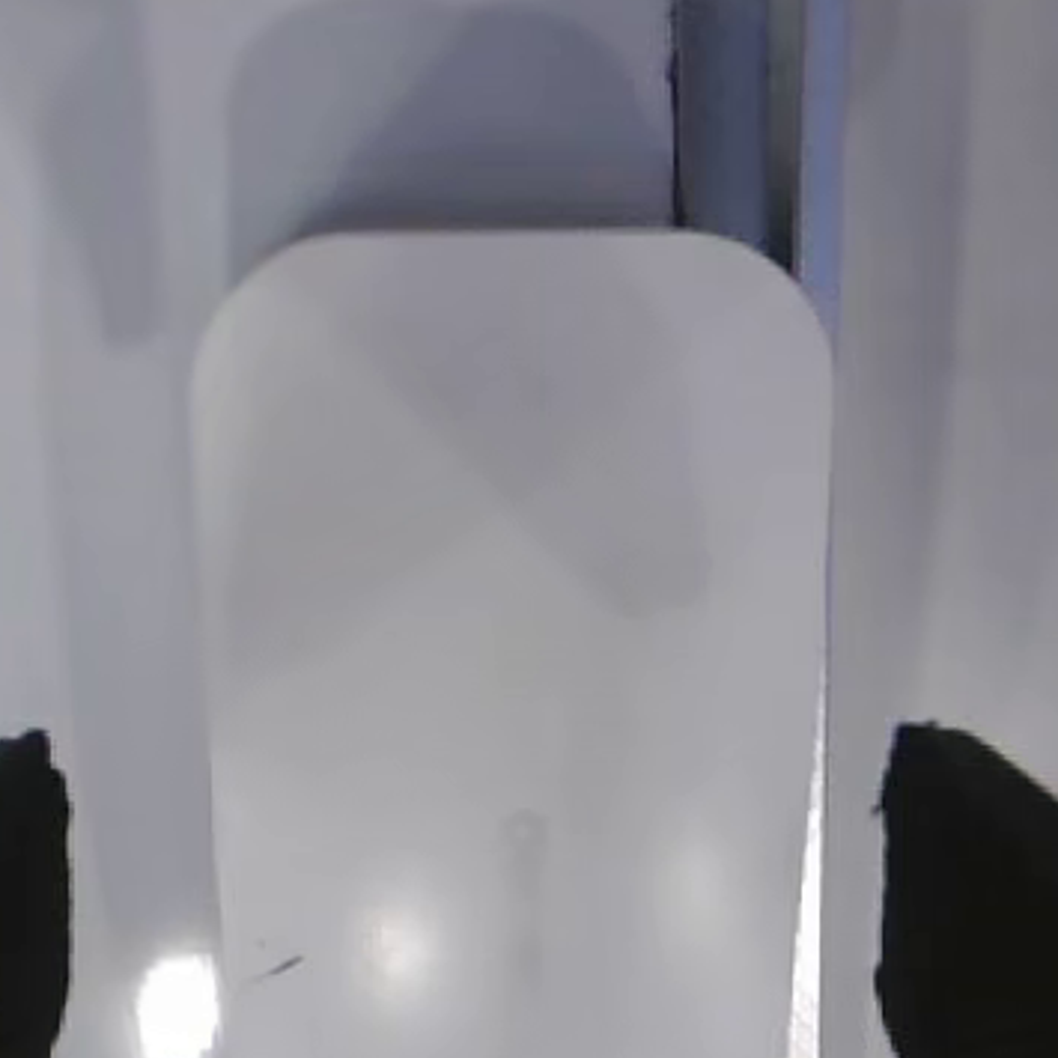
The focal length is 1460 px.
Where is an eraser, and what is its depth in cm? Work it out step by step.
Position in the image: (511, 749)
Opposite edges: (213, 758), (818, 758)
Apparent size = 818 - 213 = 605 px
True size: about 6.2 cm
Distance from the camera = focal length * true size / apparent size = 1460 * 6.2 / 605 = 15.0 cm
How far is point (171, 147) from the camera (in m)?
0.158
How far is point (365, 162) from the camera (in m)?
0.161
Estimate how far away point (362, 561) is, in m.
0.141
